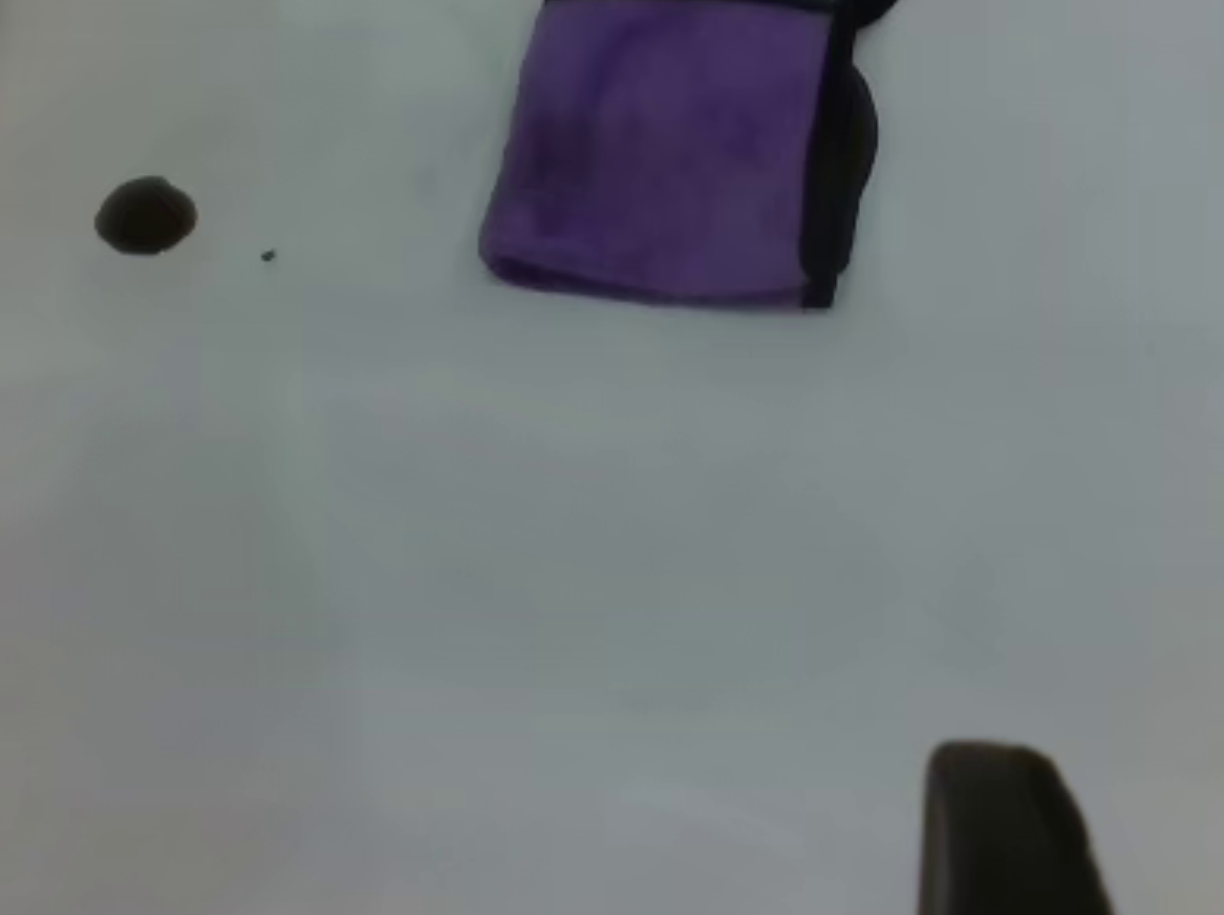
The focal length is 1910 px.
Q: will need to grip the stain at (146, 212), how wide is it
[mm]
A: My estimate is 28 millimetres.
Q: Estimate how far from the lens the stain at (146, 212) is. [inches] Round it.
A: I'd estimate 24 inches.
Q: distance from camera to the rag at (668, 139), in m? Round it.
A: The rag at (668, 139) sits about 0.59 metres away.
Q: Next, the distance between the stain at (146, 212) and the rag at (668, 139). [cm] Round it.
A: 17 centimetres
